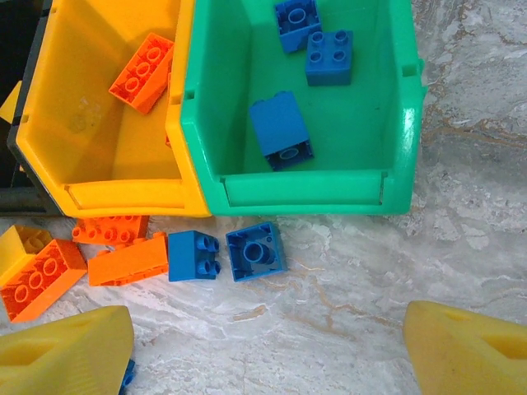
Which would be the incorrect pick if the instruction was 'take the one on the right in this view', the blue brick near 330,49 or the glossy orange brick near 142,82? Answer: the glossy orange brick
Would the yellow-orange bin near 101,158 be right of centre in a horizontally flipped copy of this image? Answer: yes
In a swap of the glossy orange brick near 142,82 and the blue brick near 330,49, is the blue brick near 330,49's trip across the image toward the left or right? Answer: left
